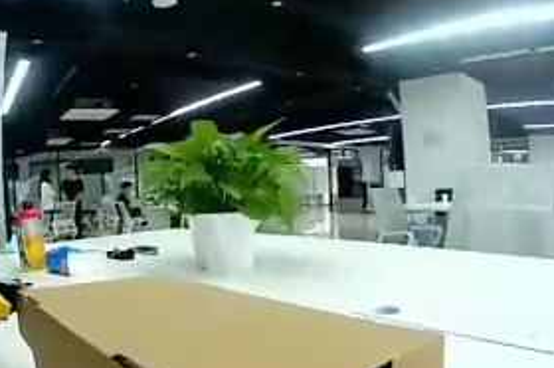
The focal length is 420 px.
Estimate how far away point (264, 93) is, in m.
5.204
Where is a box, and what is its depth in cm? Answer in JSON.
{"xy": [276, 365], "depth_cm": 15.1}
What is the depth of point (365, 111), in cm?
500.0
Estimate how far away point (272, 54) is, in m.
4.254
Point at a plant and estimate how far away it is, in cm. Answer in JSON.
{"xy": [214, 171], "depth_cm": 85.4}
